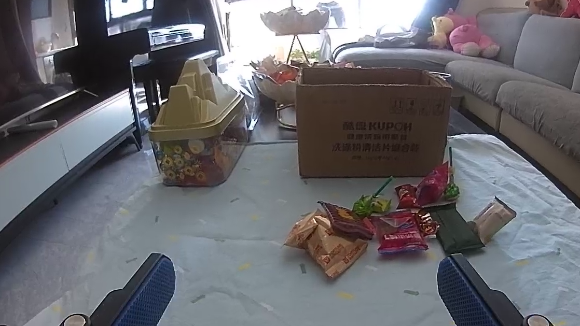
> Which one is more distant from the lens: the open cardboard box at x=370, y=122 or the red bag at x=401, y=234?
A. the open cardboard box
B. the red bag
A
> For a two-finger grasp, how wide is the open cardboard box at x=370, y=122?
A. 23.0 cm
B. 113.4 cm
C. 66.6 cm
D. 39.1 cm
A
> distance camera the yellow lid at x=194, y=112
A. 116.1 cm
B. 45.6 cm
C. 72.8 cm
B
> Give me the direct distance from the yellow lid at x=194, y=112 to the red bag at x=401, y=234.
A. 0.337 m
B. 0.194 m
A
